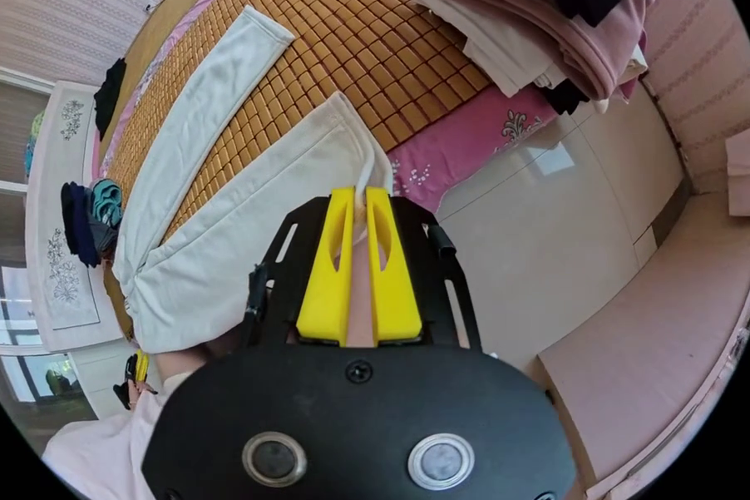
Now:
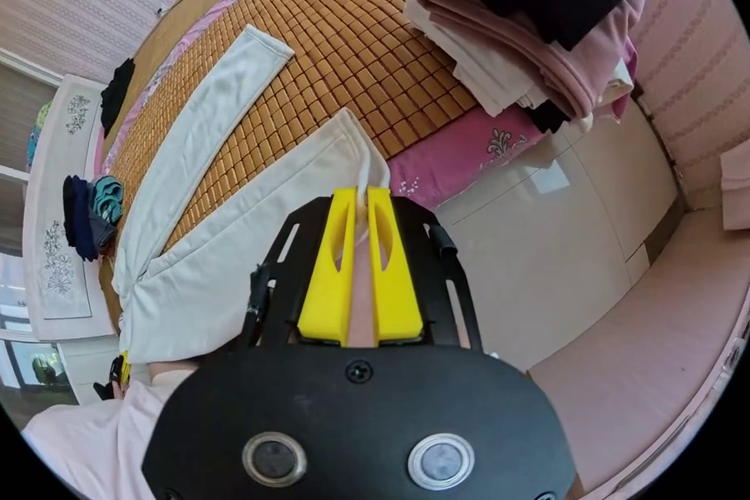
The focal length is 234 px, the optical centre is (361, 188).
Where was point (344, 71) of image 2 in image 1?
[343, 52]
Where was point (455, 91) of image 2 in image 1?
[466, 71]
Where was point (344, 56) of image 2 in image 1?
[343, 37]
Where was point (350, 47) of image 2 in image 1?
[348, 27]
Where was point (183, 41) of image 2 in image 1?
[173, 35]
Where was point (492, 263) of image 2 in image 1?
[501, 247]
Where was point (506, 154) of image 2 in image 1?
[520, 137]
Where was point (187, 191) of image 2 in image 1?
[183, 184]
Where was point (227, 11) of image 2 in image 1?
[216, 0]
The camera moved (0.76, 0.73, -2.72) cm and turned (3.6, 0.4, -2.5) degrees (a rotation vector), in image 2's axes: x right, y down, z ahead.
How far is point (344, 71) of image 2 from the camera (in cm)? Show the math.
Match in image 1: (343, 52)
Lens distortion: too large to triangulate
Depth by eye ~ 39.6 cm
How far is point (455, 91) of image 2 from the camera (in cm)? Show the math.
Match in image 1: (466, 71)
Lens distortion: too large to triangulate
Depth by eye ~ 32.0 cm
